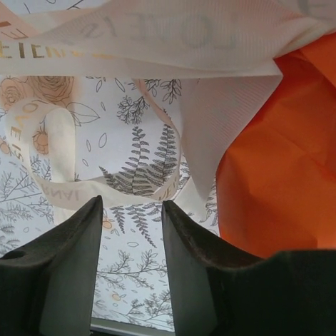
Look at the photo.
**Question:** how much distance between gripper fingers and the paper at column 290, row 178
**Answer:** From the end effector fingertips to the paper at column 290, row 178 it is 79 mm.

